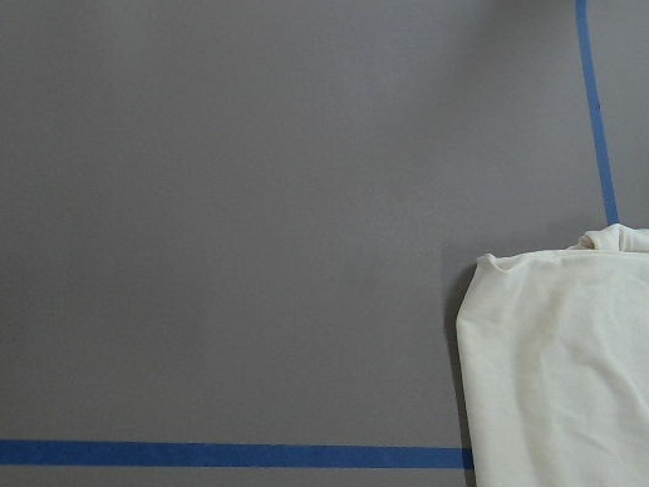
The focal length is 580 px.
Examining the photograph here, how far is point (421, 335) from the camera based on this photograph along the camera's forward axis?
31.4cm

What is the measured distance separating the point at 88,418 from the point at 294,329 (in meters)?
0.100

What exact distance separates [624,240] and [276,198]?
0.229 metres

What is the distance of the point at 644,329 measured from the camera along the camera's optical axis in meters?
0.358

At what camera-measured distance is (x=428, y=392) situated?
0.999ft

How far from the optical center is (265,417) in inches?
10.90

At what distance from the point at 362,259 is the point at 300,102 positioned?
0.099 metres

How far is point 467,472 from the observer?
0.297 meters

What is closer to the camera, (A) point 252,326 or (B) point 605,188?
(A) point 252,326

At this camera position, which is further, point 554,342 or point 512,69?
point 512,69

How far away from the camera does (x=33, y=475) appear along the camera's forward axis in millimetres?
243

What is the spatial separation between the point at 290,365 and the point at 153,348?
65mm

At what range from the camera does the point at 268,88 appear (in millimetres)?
336

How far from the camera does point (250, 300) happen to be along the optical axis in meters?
0.293

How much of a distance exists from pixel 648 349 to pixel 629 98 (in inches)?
7.43

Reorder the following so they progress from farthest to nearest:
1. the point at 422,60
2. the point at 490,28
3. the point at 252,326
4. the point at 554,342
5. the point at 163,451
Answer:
the point at 490,28
the point at 422,60
the point at 554,342
the point at 252,326
the point at 163,451

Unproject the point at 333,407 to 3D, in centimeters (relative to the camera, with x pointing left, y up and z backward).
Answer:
(-0.4, -8.0, -28.7)

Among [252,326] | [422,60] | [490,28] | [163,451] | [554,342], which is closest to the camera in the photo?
[163,451]

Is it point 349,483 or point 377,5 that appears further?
point 377,5

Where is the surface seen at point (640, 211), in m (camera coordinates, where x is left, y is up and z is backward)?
(-0.217, 0.022, -0.392)

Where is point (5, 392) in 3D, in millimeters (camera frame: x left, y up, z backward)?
(134, -62, -250)

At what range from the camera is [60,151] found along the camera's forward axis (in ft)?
0.953

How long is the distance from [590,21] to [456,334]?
283 mm
